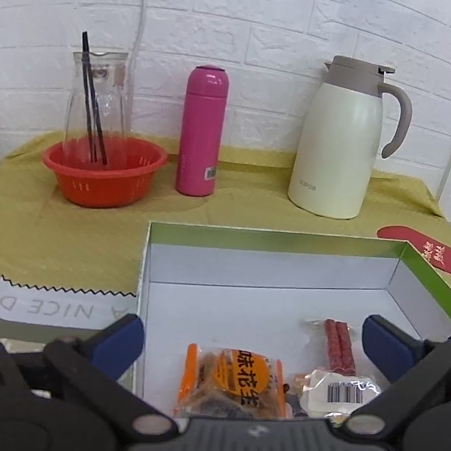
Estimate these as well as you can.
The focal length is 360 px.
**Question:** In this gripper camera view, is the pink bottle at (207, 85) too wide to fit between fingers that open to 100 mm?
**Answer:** nope

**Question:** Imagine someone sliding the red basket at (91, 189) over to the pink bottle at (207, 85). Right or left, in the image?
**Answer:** right

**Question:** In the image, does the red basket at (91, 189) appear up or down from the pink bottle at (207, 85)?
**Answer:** down

